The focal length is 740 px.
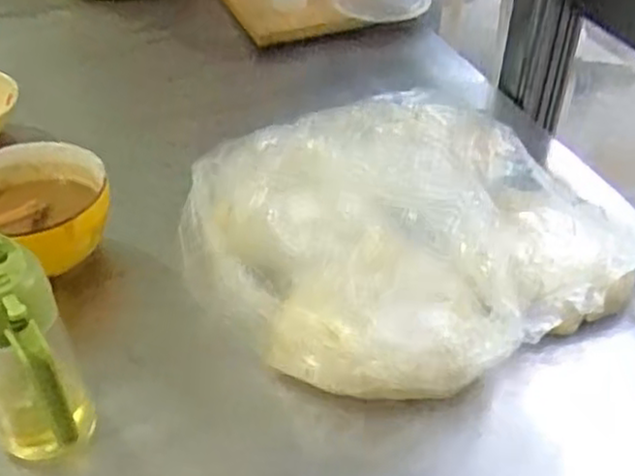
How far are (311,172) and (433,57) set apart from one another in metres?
0.443

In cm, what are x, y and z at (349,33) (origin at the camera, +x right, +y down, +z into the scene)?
(4.9, -31.5, 116.2)

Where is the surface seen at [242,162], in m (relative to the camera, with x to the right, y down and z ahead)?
(-0.076, -0.077, 0.753)

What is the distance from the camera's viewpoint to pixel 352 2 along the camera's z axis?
3.936 ft

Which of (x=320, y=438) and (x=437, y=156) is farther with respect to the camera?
(x=437, y=156)

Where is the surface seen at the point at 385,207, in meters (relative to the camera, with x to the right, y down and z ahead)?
(0.059, -0.026, 0.649)

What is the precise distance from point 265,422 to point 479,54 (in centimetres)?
78.0

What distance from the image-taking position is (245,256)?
0.660 meters

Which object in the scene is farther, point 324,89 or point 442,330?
point 324,89

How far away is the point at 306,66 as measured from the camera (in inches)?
41.72

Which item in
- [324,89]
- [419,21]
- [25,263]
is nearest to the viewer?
[25,263]

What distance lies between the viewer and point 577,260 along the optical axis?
671 mm

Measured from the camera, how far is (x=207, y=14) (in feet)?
4.012

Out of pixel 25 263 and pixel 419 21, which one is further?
pixel 419 21

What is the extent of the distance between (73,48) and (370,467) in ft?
2.689

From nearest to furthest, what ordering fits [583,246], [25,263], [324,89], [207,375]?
[25,263] → [207,375] → [583,246] → [324,89]

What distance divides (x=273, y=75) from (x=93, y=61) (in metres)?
0.256

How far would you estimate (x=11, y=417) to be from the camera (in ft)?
1.802

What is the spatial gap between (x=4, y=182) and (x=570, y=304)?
55.8 centimetres

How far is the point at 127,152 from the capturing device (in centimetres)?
89.2

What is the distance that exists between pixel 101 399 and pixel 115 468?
0.244 feet

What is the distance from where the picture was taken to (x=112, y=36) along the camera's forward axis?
1095mm

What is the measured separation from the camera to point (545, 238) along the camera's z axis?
683 millimetres
